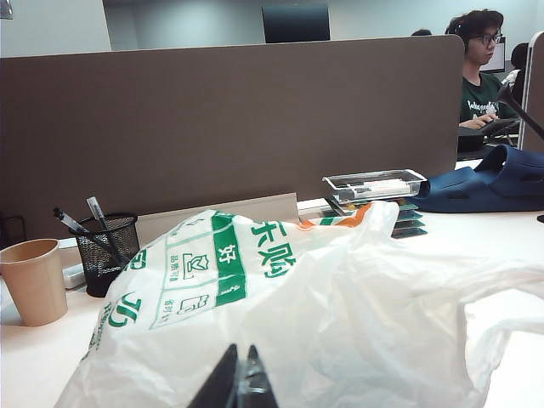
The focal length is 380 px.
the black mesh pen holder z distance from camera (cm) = 54.3
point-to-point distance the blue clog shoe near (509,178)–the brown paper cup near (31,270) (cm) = 78.8
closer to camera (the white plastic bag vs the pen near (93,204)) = white plastic bag
